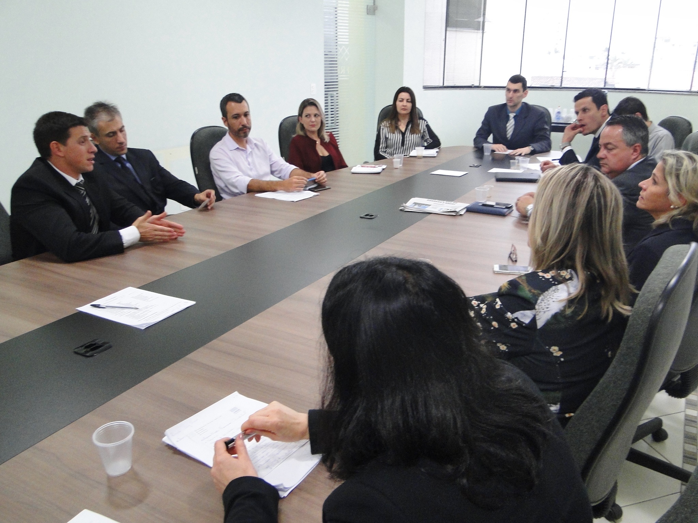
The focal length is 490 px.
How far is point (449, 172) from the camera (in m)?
3.576
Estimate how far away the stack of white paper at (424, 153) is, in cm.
440.6
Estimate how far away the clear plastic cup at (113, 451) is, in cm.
92.0
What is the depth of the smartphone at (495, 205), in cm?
266.4
